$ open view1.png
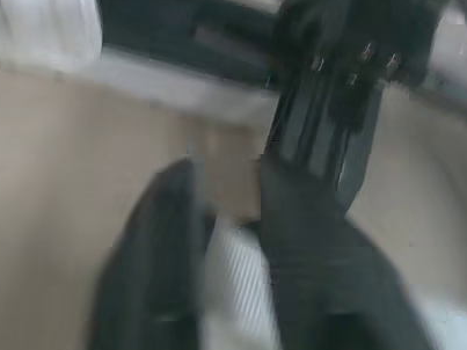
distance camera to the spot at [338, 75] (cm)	16.7
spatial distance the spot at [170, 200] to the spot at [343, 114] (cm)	10.5
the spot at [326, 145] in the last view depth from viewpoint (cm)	16.4
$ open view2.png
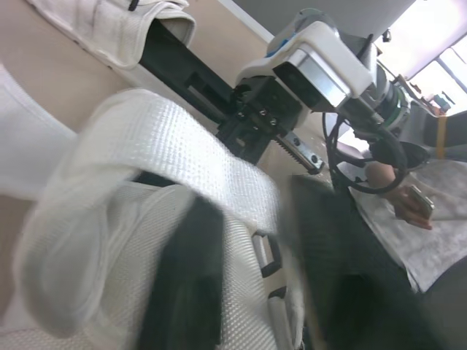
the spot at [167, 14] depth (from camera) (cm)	25.3
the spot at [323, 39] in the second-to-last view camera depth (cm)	15.6
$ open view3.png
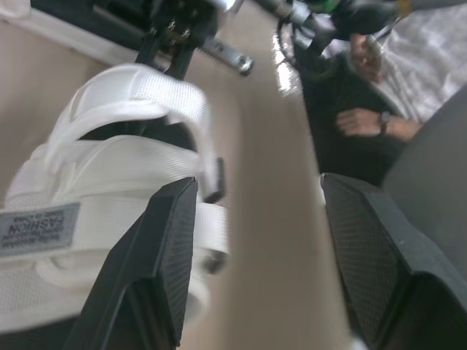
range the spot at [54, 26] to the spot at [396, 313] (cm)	28.3
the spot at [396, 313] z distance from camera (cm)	6.2
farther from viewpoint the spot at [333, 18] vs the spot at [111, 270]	spot at [333, 18]
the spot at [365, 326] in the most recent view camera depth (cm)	7.2
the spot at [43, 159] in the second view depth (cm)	15.3
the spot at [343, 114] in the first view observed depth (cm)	16.7
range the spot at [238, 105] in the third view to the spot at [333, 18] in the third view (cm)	14.7
